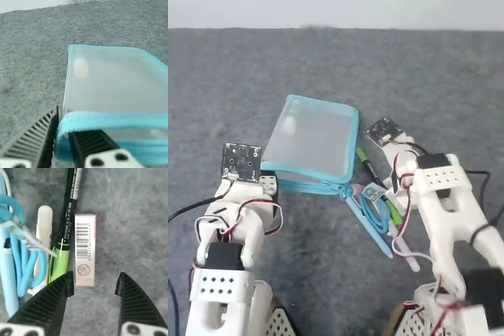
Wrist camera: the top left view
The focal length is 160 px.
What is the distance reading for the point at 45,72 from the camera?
24.0cm

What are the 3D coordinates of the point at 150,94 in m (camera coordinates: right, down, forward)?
(0.084, 0.013, 0.205)

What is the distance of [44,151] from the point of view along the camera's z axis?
0.271ft

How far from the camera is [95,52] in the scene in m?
0.247

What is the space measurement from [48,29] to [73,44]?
67 millimetres

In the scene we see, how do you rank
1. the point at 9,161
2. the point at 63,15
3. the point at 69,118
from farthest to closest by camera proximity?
the point at 63,15 → the point at 69,118 → the point at 9,161

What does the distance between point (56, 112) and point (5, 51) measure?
202 millimetres

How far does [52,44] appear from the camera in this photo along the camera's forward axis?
0.272 m

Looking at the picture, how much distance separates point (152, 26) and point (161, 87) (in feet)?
0.414

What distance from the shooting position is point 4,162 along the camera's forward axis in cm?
6.7

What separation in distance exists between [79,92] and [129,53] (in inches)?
4.05

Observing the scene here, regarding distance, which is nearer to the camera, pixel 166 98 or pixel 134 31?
pixel 166 98

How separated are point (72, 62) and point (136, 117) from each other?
141mm

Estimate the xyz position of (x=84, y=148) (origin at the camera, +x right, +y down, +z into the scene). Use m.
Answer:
(0.000, 0.035, 0.086)

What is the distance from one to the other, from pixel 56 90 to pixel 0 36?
0.165 meters

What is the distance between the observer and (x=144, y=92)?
0.206m

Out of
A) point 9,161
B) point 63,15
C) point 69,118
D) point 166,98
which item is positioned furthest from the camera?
point 63,15

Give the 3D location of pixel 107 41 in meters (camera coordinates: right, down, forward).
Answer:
(0.039, -0.071, 0.268)

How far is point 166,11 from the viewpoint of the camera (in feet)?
0.981

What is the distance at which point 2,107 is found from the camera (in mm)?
213

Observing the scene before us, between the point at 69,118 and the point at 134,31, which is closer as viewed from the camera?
the point at 69,118

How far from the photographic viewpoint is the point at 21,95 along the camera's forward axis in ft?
0.724
